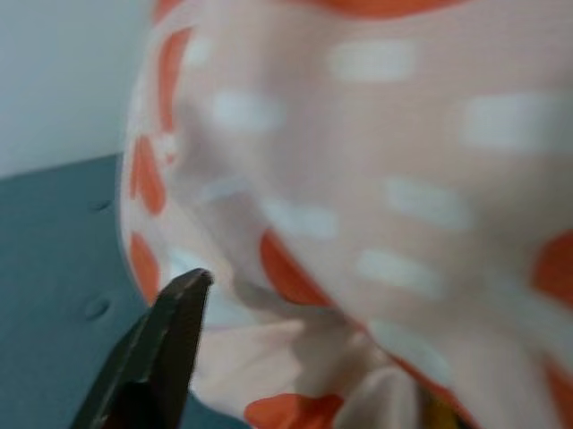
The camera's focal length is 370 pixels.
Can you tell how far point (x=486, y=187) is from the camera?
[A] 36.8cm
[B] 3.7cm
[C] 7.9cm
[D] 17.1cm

C

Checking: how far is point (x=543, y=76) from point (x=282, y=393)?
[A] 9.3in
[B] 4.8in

B

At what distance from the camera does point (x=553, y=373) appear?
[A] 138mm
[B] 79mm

B

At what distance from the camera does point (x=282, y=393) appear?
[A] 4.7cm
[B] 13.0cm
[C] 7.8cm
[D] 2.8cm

B

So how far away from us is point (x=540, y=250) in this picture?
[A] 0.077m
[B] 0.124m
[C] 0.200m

A

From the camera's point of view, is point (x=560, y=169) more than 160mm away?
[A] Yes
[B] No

B

